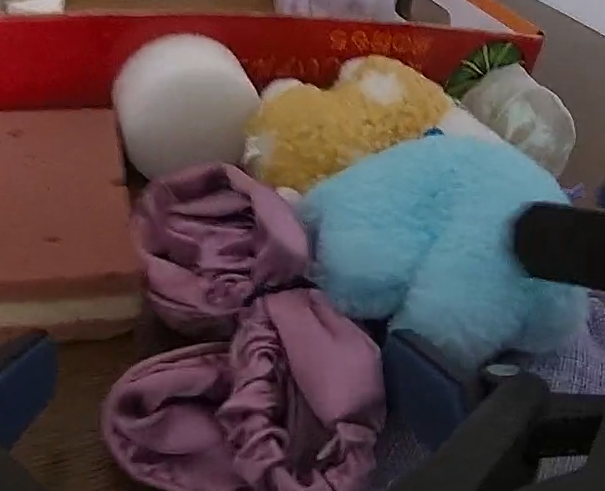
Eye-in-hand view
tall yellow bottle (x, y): no tall yellow bottle in this image
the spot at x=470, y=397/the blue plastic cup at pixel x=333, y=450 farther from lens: not found
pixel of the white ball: x=185, y=107
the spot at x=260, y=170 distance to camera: 23.6 centimetres
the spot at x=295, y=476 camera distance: 13.4 centimetres
